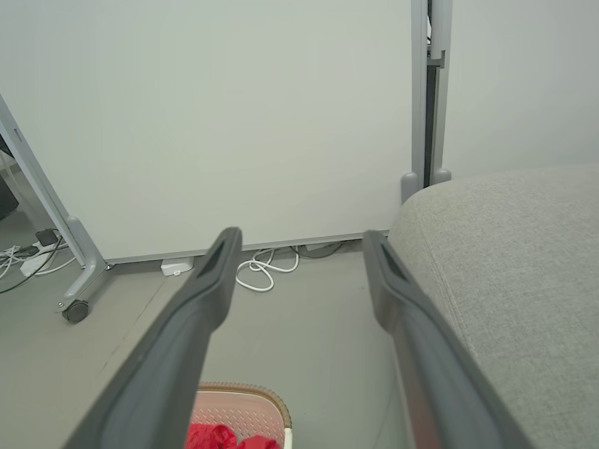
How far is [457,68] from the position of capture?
0.608m

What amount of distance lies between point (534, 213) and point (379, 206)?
0.481m

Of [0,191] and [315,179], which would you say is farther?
[0,191]

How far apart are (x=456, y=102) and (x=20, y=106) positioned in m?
1.022

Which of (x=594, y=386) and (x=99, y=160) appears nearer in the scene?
(x=594, y=386)

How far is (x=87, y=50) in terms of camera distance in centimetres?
64.5

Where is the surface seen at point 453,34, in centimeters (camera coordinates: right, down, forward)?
(30.0, -37.2, 57.6)

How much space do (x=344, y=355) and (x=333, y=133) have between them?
48.6 centimetres

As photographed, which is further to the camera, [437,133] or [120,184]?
[120,184]

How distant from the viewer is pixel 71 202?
863 millimetres

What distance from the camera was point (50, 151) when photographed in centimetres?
78.1

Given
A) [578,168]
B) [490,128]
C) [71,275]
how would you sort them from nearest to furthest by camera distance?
[578,168], [490,128], [71,275]

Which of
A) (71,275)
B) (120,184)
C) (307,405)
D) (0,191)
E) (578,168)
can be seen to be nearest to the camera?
(578,168)

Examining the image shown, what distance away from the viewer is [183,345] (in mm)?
67

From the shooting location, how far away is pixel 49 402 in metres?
0.643

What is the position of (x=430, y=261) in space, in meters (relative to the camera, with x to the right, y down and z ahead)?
(0.143, 0.041, 0.331)

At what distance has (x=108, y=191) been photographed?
0.832 metres

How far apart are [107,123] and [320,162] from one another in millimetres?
523

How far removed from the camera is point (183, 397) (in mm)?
67

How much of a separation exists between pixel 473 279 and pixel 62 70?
2.933 feet

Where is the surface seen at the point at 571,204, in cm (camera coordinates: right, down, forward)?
(29.3, -2.2, 31.5)

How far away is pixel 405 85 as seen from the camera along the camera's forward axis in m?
0.635

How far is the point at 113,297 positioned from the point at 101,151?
1.431ft
